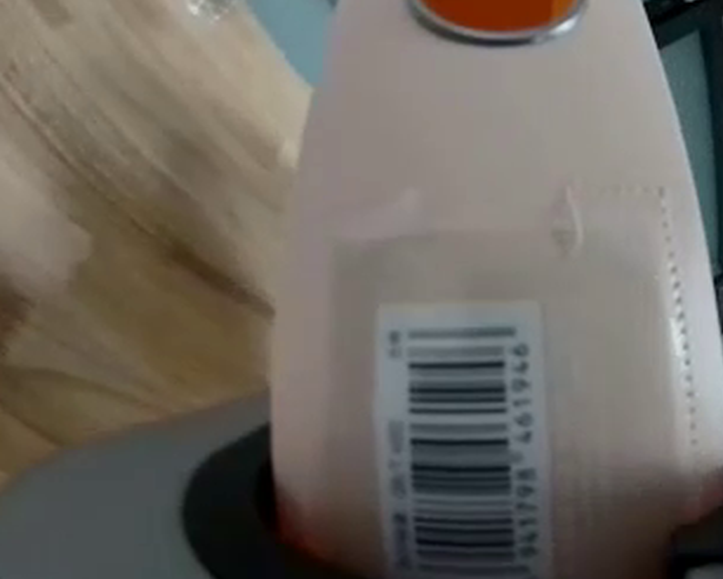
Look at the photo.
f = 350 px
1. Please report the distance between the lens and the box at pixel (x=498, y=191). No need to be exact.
3 inches
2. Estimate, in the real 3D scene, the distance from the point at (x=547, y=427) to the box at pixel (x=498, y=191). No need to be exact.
2 inches
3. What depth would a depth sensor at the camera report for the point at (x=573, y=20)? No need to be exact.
3 inches
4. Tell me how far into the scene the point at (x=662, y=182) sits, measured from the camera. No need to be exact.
2 inches
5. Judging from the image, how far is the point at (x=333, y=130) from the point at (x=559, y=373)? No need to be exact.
3 inches
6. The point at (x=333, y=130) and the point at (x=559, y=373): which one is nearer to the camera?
the point at (x=559, y=373)
